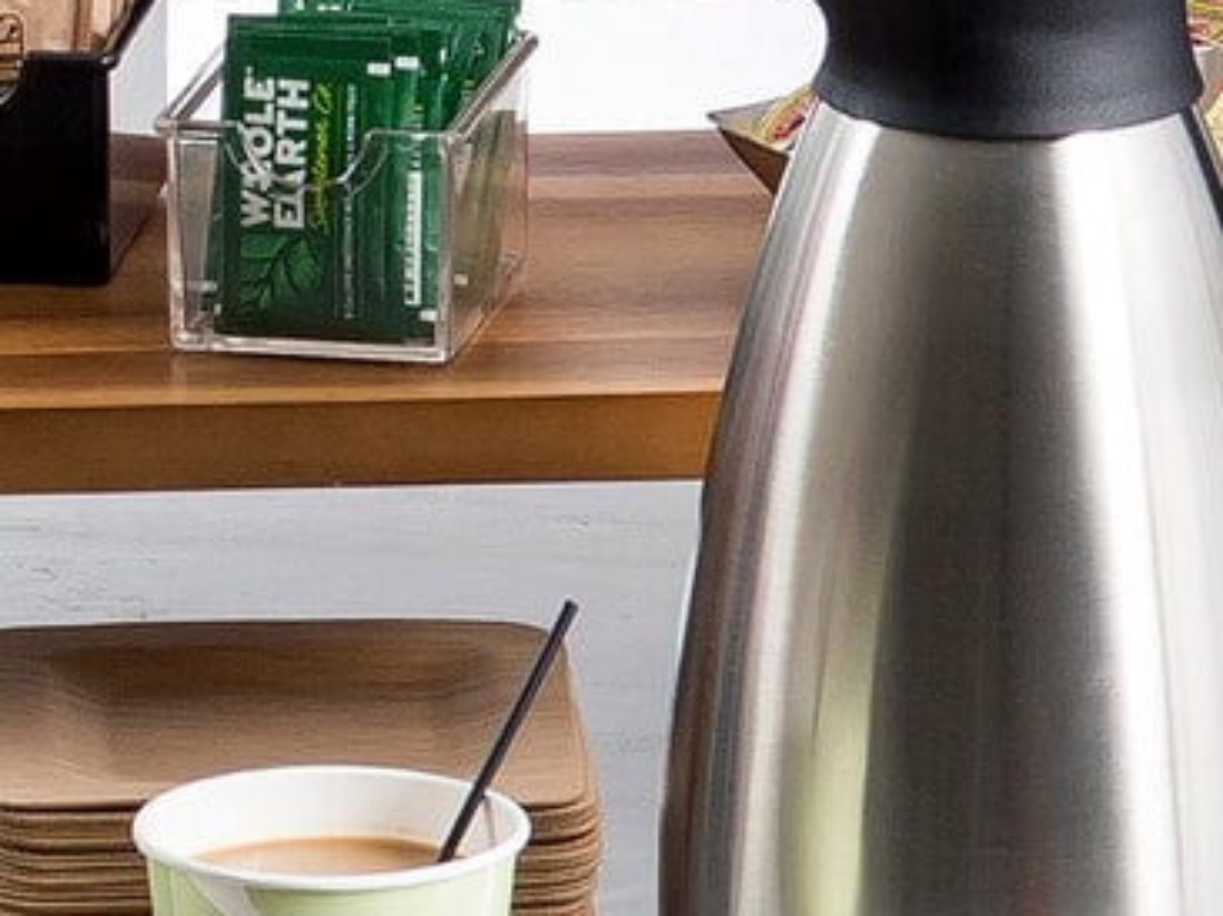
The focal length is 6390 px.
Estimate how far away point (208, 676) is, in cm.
156.0
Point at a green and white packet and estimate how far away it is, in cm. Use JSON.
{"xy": [302, 178], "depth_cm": 149.9}
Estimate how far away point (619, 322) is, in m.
1.545
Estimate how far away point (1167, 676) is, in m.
1.325
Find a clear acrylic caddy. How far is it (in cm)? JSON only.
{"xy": [382, 212], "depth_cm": 150.4}
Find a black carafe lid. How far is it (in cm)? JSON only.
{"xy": [1087, 8], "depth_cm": 130.2}
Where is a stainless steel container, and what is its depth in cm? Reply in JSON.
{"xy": [1014, 563], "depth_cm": 131.5}
